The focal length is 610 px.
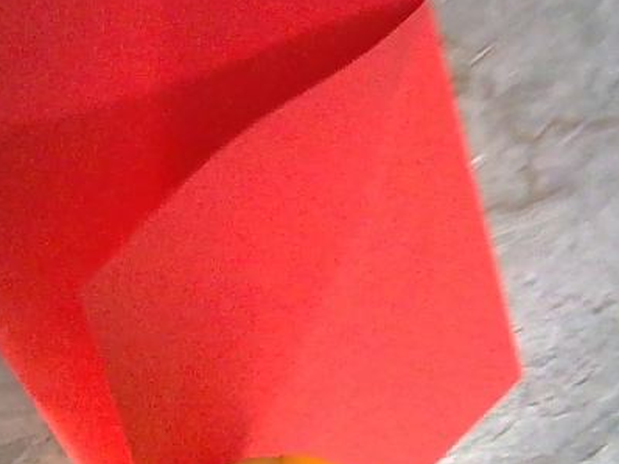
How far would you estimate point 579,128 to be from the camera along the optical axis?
0.159 m

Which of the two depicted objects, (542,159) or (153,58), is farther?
(542,159)

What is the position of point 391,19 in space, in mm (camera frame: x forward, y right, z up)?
(117, 15, 39)

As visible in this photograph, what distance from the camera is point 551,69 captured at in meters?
0.148

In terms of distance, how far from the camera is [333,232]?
4.45 inches

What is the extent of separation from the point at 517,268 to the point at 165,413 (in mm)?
94

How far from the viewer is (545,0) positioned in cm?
14.4

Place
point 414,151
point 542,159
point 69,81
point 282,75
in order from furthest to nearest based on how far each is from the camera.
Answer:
point 542,159
point 414,151
point 282,75
point 69,81

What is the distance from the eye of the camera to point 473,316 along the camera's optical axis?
0.142m

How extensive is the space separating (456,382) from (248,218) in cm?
6.9

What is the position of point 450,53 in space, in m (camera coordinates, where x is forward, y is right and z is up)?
(0.127, 0.028, 0.036)

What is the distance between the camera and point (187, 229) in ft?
0.313

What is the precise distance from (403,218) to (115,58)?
63 mm

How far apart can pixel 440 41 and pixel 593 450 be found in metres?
0.135

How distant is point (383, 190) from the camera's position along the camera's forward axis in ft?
0.392

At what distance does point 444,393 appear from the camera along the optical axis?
0.454 feet

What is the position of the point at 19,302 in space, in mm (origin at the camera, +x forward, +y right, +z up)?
(82, -40, -10)

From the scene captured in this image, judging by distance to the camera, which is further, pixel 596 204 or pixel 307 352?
pixel 596 204

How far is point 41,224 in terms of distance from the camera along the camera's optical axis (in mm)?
82

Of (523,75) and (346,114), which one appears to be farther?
(523,75)

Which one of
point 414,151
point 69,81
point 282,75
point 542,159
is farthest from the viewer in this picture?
point 542,159

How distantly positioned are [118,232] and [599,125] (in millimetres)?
131

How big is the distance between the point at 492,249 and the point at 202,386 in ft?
0.253
